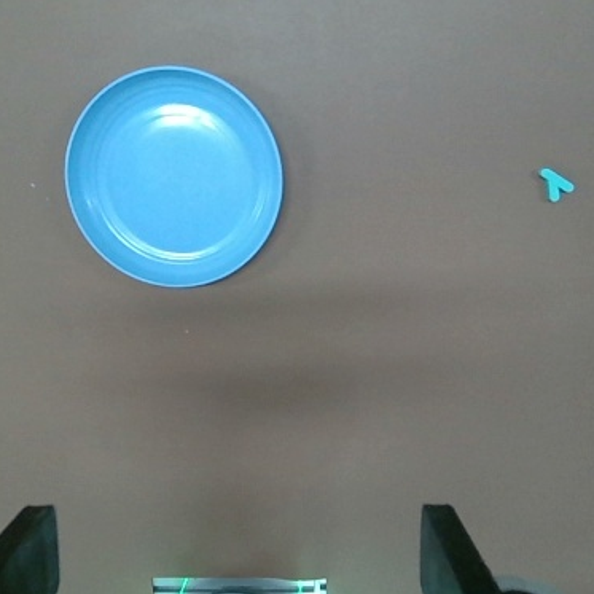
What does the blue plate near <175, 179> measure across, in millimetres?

Around 197 millimetres across.

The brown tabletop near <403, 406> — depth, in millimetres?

About 626 millimetres.

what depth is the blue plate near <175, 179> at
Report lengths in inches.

Roughly 22.4 inches.

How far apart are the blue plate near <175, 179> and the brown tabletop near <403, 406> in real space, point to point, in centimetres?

roughly 31.8 centimetres

